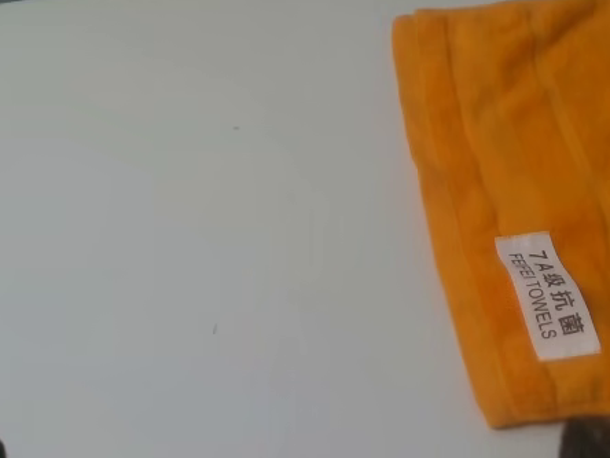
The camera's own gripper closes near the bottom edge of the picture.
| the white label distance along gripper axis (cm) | 27.6 |
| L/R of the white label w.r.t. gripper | right |
